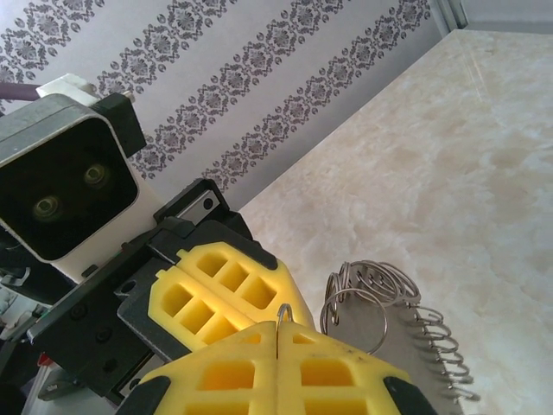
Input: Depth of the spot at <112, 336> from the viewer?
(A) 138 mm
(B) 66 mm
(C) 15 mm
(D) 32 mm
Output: (A)
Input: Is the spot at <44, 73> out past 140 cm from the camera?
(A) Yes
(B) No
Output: (B)
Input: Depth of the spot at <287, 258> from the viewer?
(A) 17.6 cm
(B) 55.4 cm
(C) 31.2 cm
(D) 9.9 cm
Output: (B)
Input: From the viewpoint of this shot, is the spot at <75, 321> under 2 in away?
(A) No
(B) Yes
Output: (A)
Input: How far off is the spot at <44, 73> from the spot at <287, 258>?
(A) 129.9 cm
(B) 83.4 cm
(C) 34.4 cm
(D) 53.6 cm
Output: (D)
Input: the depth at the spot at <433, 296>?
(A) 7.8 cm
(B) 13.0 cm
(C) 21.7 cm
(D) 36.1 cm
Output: (D)
